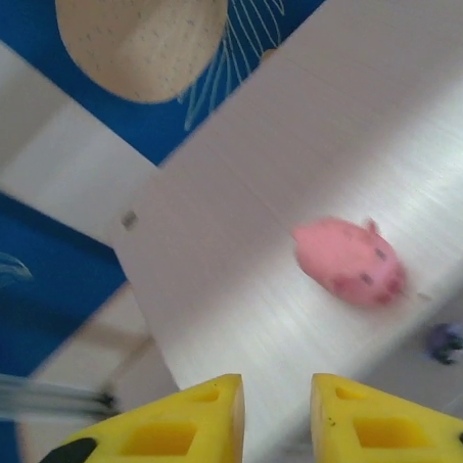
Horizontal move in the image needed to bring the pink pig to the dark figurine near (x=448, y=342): right.
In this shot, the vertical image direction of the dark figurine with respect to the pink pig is down.
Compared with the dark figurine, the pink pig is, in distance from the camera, closer.
